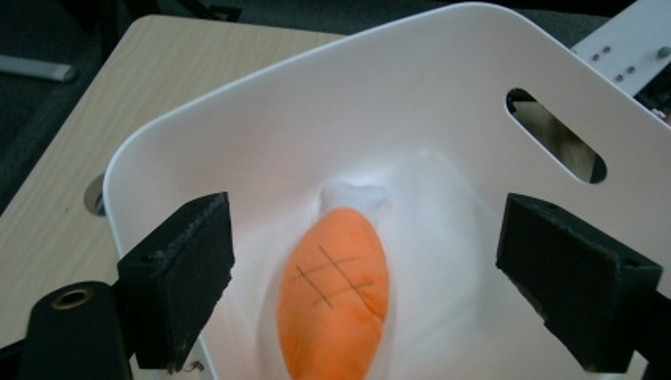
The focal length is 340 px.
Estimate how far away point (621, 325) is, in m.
0.065
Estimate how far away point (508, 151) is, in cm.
26.2
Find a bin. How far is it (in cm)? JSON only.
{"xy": [442, 72], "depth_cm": 25.8}
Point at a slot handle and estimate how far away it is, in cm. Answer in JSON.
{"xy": [554, 135], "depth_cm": 32.0}
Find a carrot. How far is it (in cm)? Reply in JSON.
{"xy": [336, 298], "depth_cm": 21.2}
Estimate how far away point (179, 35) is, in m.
0.416
